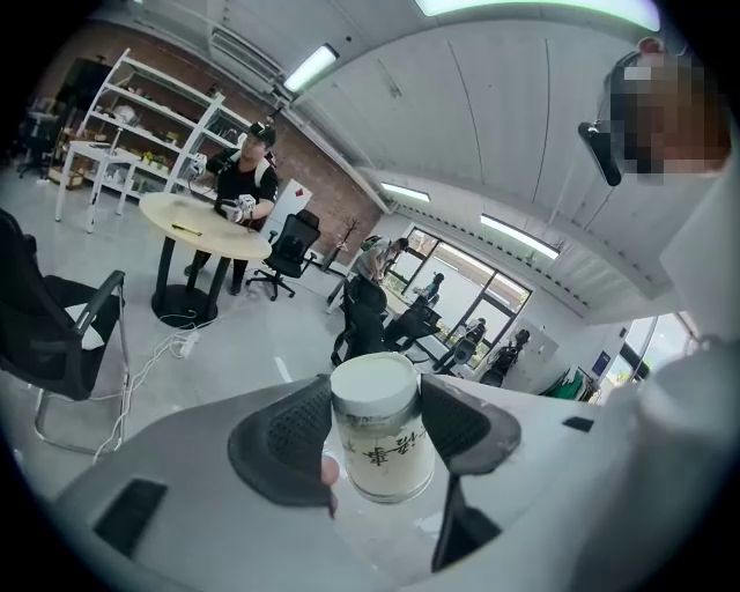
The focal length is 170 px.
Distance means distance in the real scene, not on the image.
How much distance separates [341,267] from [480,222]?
404.1 centimetres

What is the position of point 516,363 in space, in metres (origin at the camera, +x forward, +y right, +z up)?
(2.066, 2.137, -1.042)

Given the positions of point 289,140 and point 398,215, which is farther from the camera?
point 398,215

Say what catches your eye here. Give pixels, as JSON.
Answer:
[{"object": "cup", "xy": [379, 434]}]

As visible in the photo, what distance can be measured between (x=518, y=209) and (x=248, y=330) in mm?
3352

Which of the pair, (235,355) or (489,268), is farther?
(489,268)

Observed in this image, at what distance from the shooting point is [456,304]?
4.037 m

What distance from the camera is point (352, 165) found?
3641mm

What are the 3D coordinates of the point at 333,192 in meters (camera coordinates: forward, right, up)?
(3.964, -0.977, 2.543)

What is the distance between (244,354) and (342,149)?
4.473 m

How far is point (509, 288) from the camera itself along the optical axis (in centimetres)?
346.3

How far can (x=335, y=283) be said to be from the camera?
447.4 cm

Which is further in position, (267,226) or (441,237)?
(441,237)

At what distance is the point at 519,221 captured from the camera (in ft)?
7.087

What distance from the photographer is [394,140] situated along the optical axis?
2271 mm

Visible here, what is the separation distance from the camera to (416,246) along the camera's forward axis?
4.862 m

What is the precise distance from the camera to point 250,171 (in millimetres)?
963

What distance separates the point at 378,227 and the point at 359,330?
486.6cm
